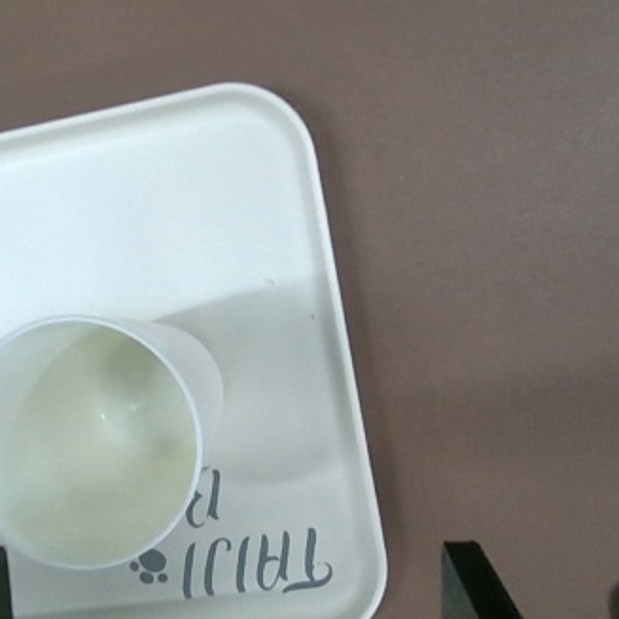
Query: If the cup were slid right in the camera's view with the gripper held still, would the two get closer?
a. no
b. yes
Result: b
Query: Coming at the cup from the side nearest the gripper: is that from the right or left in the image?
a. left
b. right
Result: b
